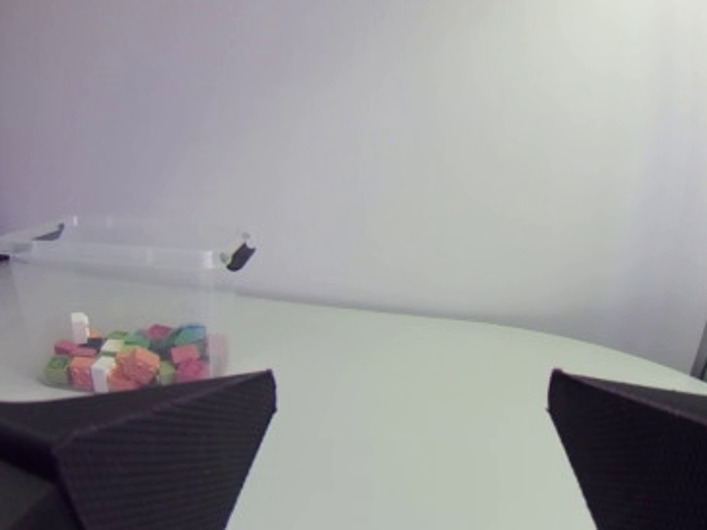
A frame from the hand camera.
Q1. Point to the container. Answer n/a if you can't see it.
A1. 127,249

Q2. If I'm looking through this camera, how far away is the surface at 327,32? Roughly is fine.
A2. 726 mm

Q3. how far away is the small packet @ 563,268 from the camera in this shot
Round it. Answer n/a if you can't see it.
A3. n/a

Q4. Could you work out the distance between the surface at 469,218 and the surface at 140,175? Roughly is fine.
A4. 659 mm

